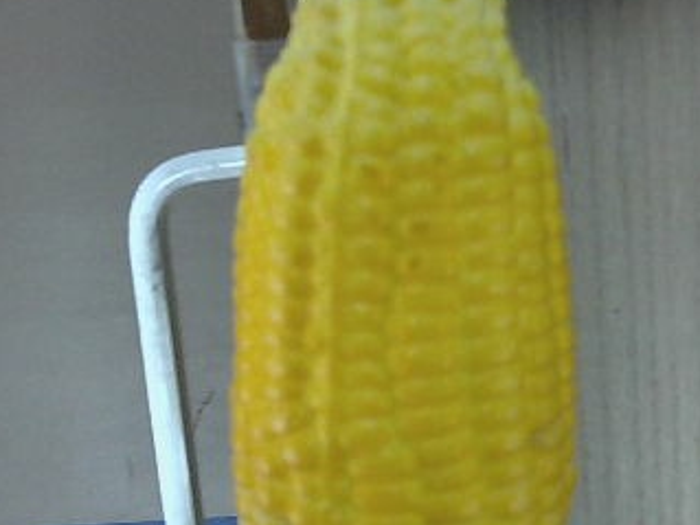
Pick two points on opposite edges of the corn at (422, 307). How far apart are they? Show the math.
Physical span ~ 4.1 cm
Edges: (235, 307), (569, 307)
Span in pixels = 569 - 235 = 334 px
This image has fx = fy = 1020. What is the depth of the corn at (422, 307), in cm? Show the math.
Depth = focal length * physical span / span in pixels = 1020 * 4.1 / 334 = 12.5 cm
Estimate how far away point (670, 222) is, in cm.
25.4
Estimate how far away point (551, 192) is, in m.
0.123
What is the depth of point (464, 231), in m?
0.115
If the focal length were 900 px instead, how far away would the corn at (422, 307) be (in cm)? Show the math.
Depth = focal length * physical span / span in pixels = 900 * 4.1 / 334 = 11.0 cm
